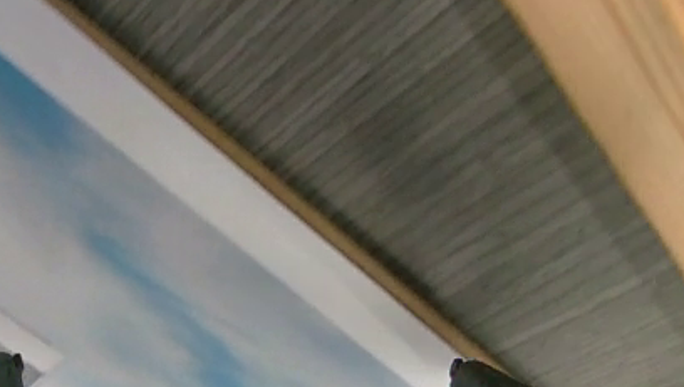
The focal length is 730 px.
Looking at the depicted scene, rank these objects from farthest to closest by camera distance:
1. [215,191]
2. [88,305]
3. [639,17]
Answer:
1. [88,305]
2. [215,191]
3. [639,17]

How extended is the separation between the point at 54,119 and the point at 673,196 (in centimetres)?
11.4

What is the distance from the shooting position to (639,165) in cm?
13.3

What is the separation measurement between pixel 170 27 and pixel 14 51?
0.099 feet

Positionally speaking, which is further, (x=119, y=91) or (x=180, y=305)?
(x=180, y=305)

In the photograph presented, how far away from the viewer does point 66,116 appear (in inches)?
5.36

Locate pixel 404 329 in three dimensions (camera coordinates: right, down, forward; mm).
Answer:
(13, 29, 157)

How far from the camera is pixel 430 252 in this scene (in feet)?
0.484

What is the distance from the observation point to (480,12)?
0.122 metres

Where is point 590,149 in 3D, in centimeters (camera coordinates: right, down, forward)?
(4.2, -0.7, 13.3)

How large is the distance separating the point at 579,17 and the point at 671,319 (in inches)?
2.62

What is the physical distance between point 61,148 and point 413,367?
90mm

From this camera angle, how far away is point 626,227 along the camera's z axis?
14.0 cm

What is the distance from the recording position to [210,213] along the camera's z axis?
0.477 feet

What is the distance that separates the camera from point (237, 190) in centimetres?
14.2

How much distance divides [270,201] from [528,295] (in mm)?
56

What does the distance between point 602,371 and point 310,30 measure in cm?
9.6

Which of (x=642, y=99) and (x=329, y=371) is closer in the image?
(x=642, y=99)

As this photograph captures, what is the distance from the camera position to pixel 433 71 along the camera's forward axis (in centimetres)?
12.7

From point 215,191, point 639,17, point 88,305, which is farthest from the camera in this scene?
point 88,305

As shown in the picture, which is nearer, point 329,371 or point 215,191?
point 215,191

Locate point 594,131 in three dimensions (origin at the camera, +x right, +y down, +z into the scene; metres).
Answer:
(0.042, -0.010, 0.131)

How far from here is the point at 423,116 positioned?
132 mm
